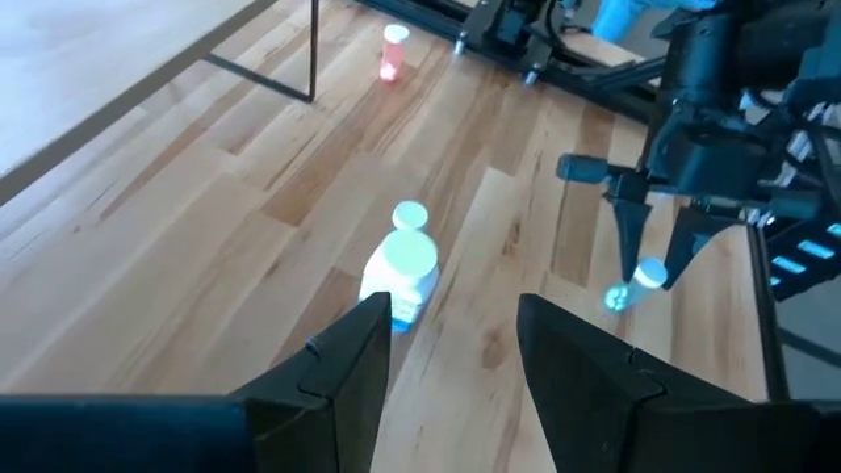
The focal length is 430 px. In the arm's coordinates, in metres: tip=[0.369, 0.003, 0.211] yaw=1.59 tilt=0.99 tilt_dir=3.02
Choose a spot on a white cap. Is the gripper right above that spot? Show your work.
White cap: pixel (410, 217)
Spot straight below the gripper: (370, 458)
Offset right in the picture ≈ 0.013 m
Offset up in the picture ≈ 0.159 m
Picture right, in the arm's axes = (cos(yaw), sin(yaw)) = (cos(1.59), sin(1.59)) = (-0.019, 1.000)
Picture up, in the arm's axes = (-sin(yaw), cos(yaw)) = (-1.000, -0.019)
Move = offset right · picture right + offset up · picture up = 0.013 · (-0.019, 1.000) + 0.159 · (-1.000, -0.019) = (-0.159, 0.010) m
Target = tip + move = (0.369, 0.003) + (-0.159, 0.010) = (0.210, 0.013) m
Length of the move = √((-0.159)² + 0.010²) = 0.159 m
Lined up (within 0.02 m)? 0.159 ≥ 0.02, so no
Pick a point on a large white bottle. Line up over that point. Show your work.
Large white bottle: pixel (401, 268)
Spot straight below the gripper: (370, 458)
Offset right in the picture ≈ 0.004 m
Offset up in the picture ≈ 0.100 m
Picture right, in the arm's axes = (cos(yaw), sin(yaw)) = (cos(1.59), sin(1.59)) = (-0.019, 1.000)
Picture up, in the arm's axes = (-sin(yaw), cos(yaw)) = (-1.000, -0.019)
Move = offset right · picture right + offset up · picture up = 0.004 · (-0.019, 1.000) + 0.100 · (-1.000, -0.019) = (-0.100, 0.002) m
Target = tip + move = (0.369, 0.003) + (-0.100, 0.002) = (0.269, 0.005) m
Length of the move = √((-0.100)² + 0.002²) = 0.100 m
Lined up before the move (within 0.02 m)? 0.100 ≥ 0.02, so no
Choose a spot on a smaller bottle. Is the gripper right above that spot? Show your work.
Smaller bottle: pixel (626, 293)
Spot straight below the gripper: (370, 458)
Offset right in the picture ≈ 0.219 m
Offset up in the picture ≈ 0.136 m
Picture right, in the arm's axes = (cos(yaw), sin(yaw)) = (cos(1.59), sin(1.59)) = (-0.019, 1.000)
Picture up, in the arm's axes = (-sin(yaw), cos(yaw)) = (-1.000, -0.019)
Move = offset right · picture right + offset up · picture up = 0.219 · (-0.019, 1.000) + 0.136 · (-1.000, -0.019) = (-0.140, 0.216) m
Target = tip + move = (0.369, 0.003) + (-0.140, 0.216) = (0.229, 0.219) m
Length of the move = √((-0.140)² + 0.216²) = 0.257 m
Lined up (within 0.02 m)? 0.257 ≥ 0.02, so no
